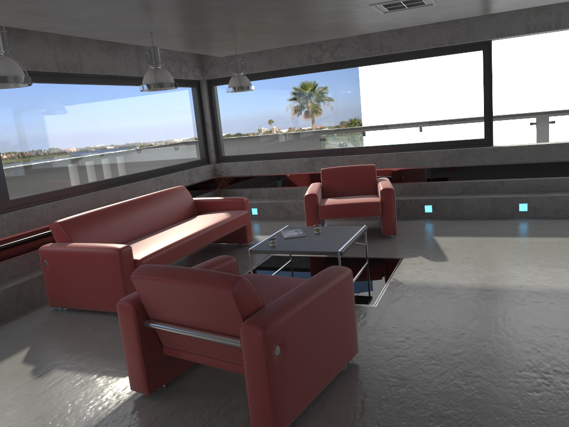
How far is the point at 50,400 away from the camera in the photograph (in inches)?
128

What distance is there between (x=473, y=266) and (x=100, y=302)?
370 centimetres

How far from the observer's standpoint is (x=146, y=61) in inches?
288

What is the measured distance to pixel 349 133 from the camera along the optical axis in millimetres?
8091

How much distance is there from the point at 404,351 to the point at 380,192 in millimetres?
3163

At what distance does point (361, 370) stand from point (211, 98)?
6680 mm

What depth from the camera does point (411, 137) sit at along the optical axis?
25.3 feet

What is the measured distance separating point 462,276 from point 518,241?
1.44 m

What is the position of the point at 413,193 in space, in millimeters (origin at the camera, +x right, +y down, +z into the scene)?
(2021, -309, 7710)

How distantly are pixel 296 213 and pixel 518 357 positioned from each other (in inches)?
204

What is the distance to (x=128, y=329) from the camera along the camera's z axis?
3.06m

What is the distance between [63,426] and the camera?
9.66ft

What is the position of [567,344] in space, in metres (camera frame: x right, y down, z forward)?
(1.90, 0.88, 3.31)

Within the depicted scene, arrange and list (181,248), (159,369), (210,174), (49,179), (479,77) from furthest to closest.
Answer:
(210,174) → (479,77) → (49,179) → (181,248) → (159,369)

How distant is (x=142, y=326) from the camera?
3056 millimetres

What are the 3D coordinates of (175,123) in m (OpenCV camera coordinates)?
(-1.81, -1.49, 8.20)

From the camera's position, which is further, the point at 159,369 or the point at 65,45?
the point at 65,45

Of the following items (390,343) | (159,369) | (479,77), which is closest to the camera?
(159,369)

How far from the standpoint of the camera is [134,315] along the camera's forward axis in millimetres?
3016

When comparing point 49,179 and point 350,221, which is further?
point 350,221

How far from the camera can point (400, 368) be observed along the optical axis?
3228 mm

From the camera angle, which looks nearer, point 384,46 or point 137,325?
point 137,325

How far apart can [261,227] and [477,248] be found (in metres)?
3.37
